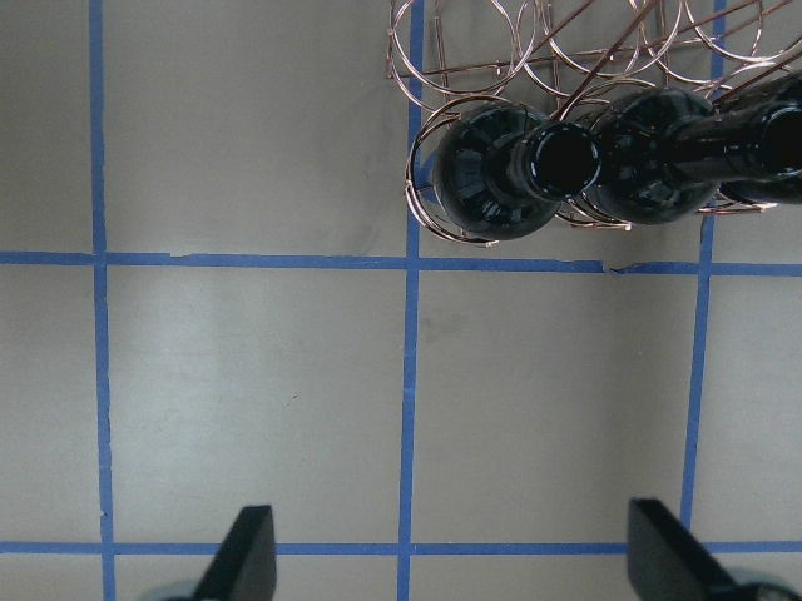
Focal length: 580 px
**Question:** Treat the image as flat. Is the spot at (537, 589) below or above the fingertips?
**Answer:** below

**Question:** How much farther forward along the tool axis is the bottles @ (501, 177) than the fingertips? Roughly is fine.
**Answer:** 0.11 meters

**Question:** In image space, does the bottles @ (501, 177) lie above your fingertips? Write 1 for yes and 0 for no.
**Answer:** 1

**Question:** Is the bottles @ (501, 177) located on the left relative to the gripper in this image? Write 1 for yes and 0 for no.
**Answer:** 0

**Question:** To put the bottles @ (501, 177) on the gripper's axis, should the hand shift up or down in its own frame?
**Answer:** up

